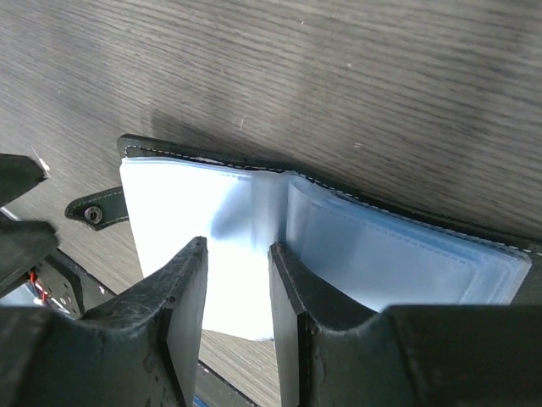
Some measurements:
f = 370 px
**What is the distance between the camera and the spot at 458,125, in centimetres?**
Looks like 9.7 cm.

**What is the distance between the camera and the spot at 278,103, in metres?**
It's about 0.122 m away.

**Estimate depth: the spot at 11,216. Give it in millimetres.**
About 340 mm from the camera.

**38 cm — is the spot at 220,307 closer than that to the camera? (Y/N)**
Y

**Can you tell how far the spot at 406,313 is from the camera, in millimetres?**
It's 36 mm away.

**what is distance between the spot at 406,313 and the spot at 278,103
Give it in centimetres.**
Estimated: 9.8 cm.

